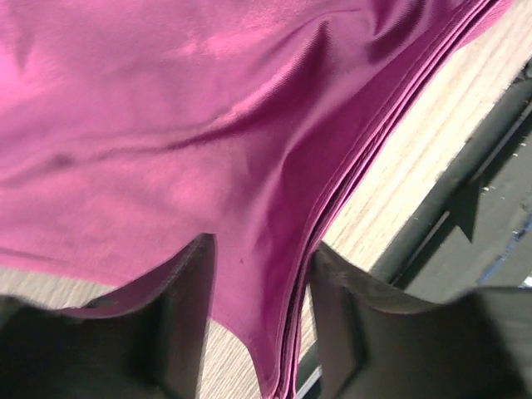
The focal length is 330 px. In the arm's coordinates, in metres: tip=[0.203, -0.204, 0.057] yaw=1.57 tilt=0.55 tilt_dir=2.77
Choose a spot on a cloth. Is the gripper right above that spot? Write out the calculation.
Cloth: pixel (163, 122)
Spot straight below the gripper: (246, 211)
Offset right in the picture ≈ -0.040 m
Offset up in the picture ≈ 0.049 m
Picture right, in the arm's axes = (cos(yaw), sin(yaw)) = (cos(1.57), sin(1.57)) = (0.001, 1.000)
Picture up, in the arm's axes = (-sin(yaw), cos(yaw)) = (-1.000, 0.001)
Move = offset right * picture right + offset up * picture up = -0.040 * (0.001, 1.000) + 0.049 * (-1.000, 0.001) = (-0.049, -0.040) m
Target = tip + move = (0.203, -0.204) + (-0.049, -0.040) = (0.154, -0.244) m
Length of the move = sqrt((-0.049)^2 + (-0.040)^2) = 0.063 m
Lined up (within 0.02 m)? 0.063 >= 0.02, so no
